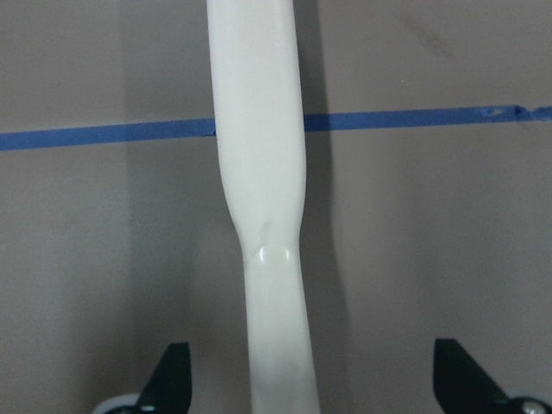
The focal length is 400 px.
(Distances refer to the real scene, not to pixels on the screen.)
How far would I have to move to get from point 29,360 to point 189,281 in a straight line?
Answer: 91 mm.
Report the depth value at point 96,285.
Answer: 213 mm.
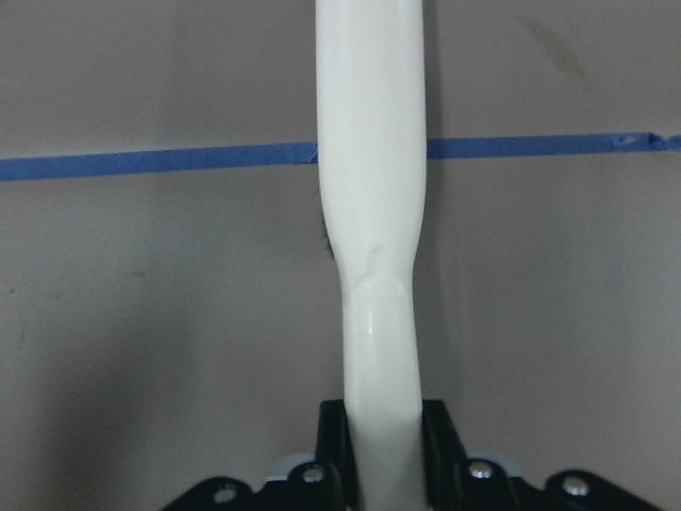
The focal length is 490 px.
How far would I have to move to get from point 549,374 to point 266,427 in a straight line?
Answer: 139 mm.
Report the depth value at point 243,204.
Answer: 231 mm.
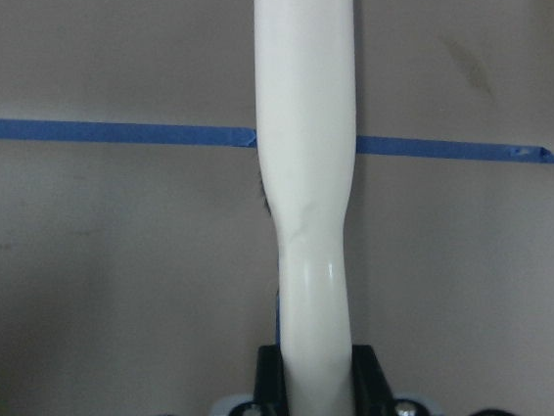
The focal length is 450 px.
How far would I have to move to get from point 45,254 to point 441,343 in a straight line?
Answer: 216 mm.
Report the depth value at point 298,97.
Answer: 183 mm.
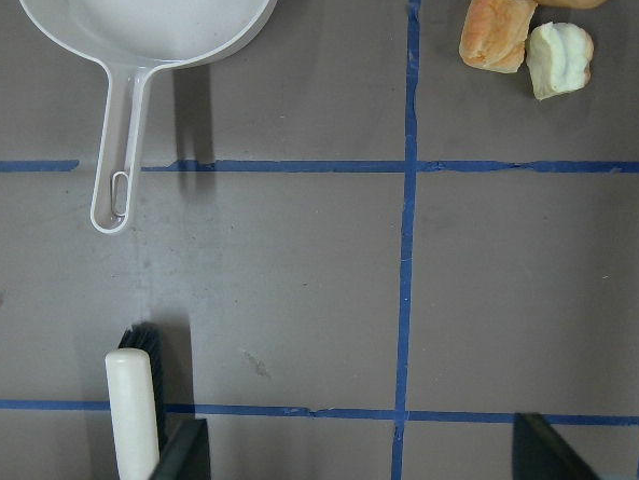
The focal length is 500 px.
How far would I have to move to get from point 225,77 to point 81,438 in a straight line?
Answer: 388 mm.
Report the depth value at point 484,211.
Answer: 448 mm.
